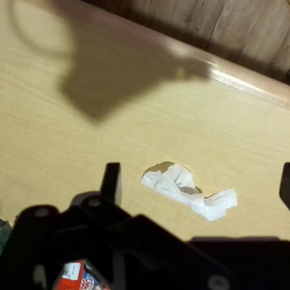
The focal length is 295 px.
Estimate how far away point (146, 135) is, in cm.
45.6
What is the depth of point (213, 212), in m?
0.48
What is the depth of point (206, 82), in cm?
40.5
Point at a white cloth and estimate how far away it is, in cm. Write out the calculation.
Pixel: (191, 198)
Endpoints: (147, 171), (229, 208)
Size in the image = √((229 - 147)² + (208 - 171)²) = 90 px
Actual size ≈ 14.7 cm
Depth = focal length × actual size / size in the image = 295 × 14.7 / 90 = 48.2 cm
